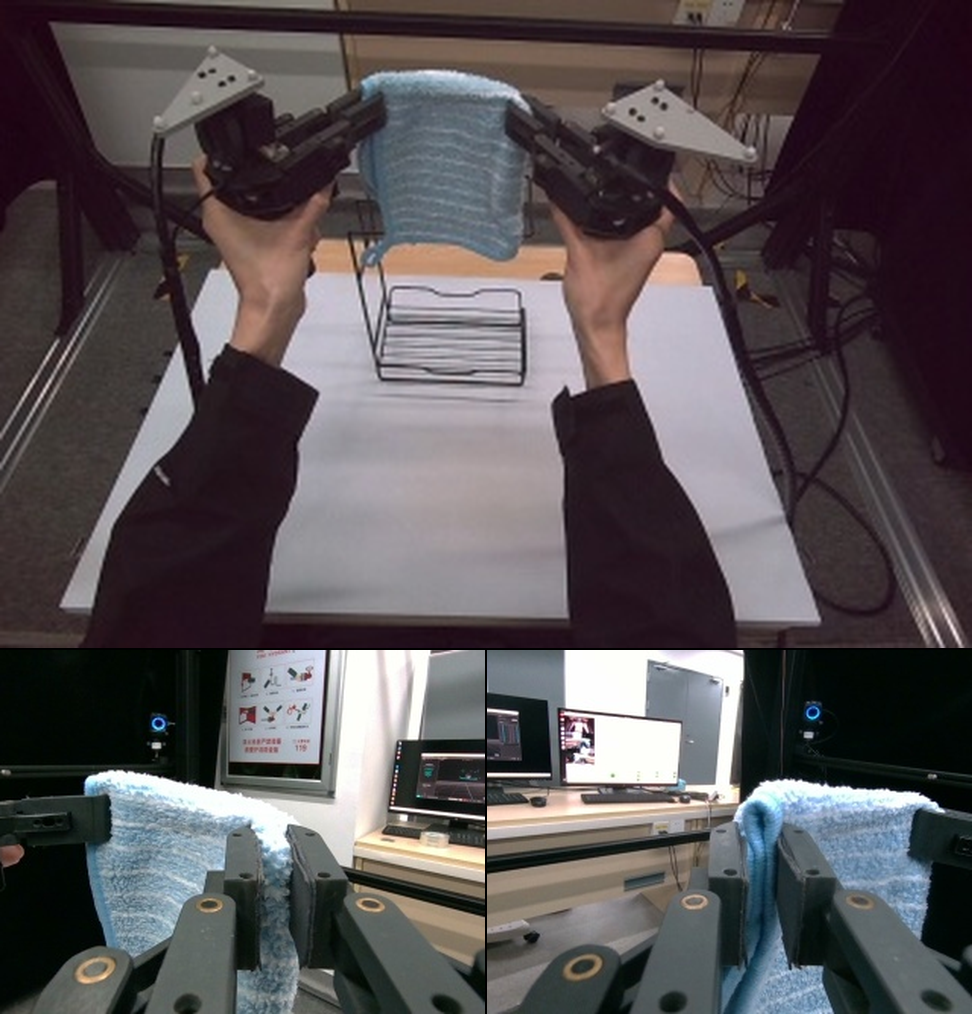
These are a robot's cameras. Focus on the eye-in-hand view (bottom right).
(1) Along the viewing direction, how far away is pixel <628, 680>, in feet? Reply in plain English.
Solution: 13.3 ft from the camera.
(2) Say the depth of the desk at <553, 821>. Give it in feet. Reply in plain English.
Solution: Roughly 4.0 ft.
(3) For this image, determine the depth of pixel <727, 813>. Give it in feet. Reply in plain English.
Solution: It's 5.7 ft away.
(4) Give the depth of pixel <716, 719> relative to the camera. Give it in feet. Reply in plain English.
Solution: About 16.8 ft from the camera.
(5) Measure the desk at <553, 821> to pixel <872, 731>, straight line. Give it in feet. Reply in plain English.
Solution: Approximately 4.1 ft.
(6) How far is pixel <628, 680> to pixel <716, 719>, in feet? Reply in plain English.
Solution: Roughly 5.0 ft in a straight line.
